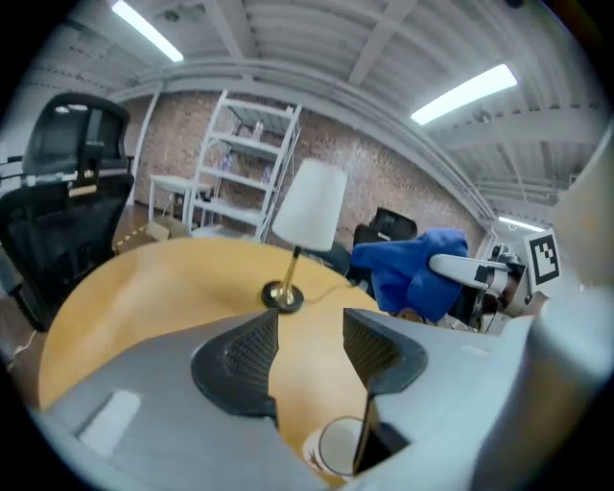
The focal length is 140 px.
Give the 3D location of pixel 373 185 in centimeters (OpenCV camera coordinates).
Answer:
(105.0, -91.0, 215.8)

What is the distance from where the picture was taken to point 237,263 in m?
0.520

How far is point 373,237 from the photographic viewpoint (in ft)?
3.027

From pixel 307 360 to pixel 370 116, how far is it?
2.618 m

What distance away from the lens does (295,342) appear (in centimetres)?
30.3

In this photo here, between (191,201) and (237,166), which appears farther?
(237,166)

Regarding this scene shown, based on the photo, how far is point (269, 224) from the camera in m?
2.215

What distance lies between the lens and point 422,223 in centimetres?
243.4

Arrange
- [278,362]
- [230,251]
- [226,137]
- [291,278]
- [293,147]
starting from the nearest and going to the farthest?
[278,362] → [291,278] → [230,251] → [226,137] → [293,147]

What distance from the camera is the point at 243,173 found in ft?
6.345

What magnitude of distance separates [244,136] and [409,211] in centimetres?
305.4

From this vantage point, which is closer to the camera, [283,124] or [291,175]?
[283,124]

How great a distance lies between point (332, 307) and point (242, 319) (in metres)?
0.442

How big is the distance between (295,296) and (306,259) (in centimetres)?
37.0

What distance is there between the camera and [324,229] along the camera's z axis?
0.312 metres

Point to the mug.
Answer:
(341, 446)

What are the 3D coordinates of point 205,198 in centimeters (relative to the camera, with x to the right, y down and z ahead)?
(-131.1, -53.9, 157.4)

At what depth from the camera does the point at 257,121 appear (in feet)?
5.140
